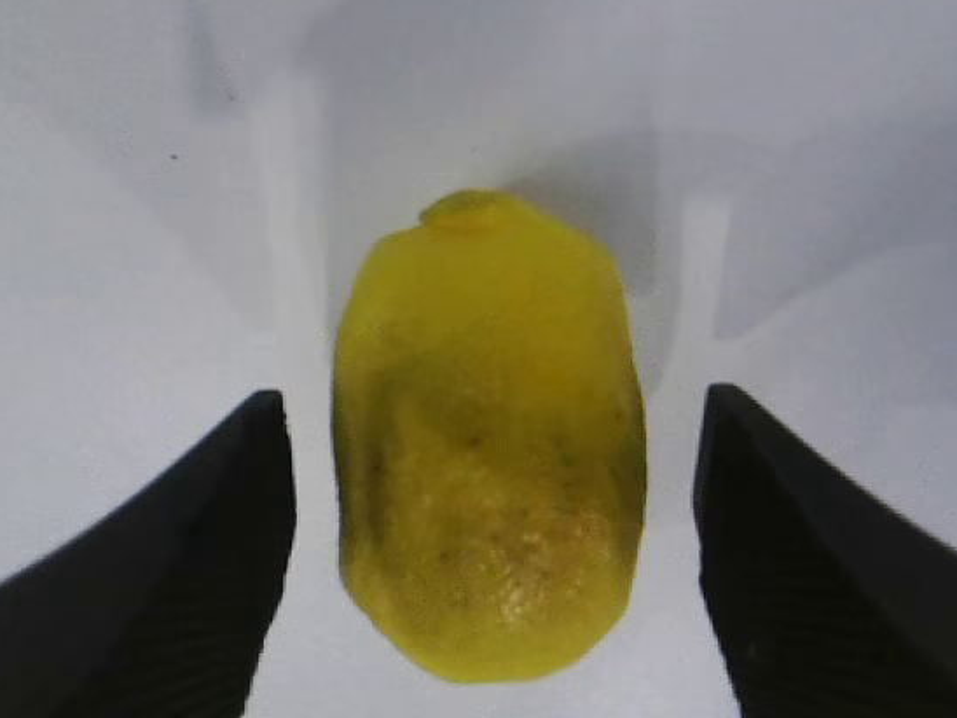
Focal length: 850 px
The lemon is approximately 4 centimeters in width.
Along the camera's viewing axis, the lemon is 10 centimeters out.
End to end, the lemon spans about 6 centimeters.
